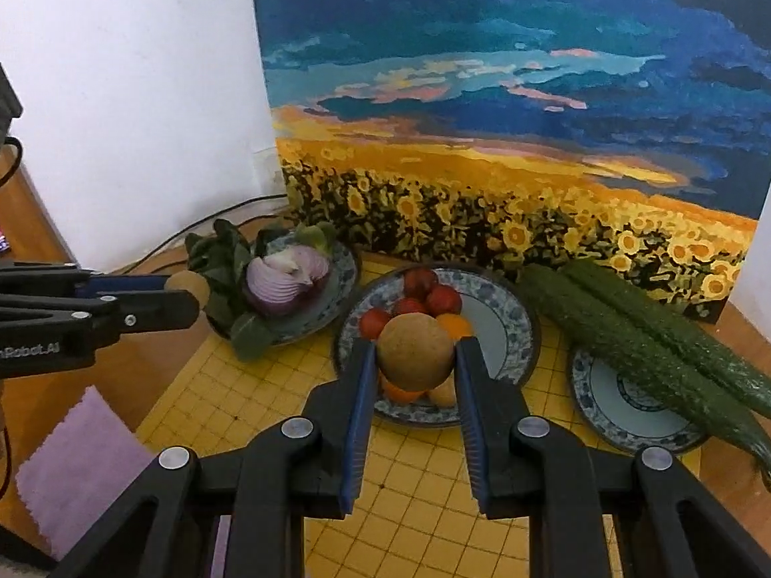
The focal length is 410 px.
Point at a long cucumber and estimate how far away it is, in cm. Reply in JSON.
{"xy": [589, 321], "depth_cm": 28.9}
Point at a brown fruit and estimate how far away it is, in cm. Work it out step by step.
Pixel: (415, 348)
Endpoints: (387, 325), (442, 380)
Size in pixels = √((442 − 387)² + (380 − 325)²) = 78 px
Physical size ≈ 2.3 cm
Depth = focal length × physical size / size in pixels = 410 × 2.3 / 78 = 12.1 cm
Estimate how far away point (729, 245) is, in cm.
27.9
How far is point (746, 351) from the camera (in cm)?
29.0
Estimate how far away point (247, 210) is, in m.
0.532
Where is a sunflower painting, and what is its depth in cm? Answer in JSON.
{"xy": [518, 57], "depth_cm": 28.6}
